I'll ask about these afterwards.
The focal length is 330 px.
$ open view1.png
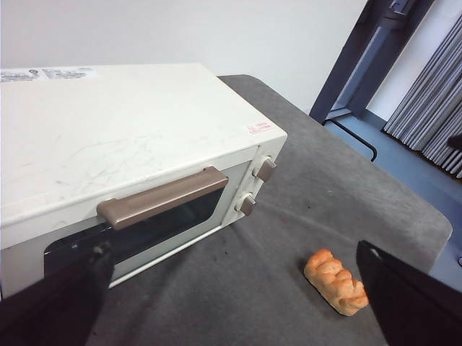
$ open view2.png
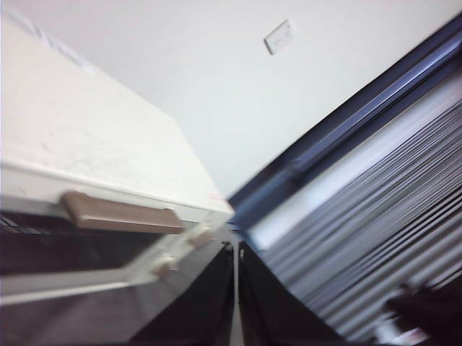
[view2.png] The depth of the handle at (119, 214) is 0.266 meters.
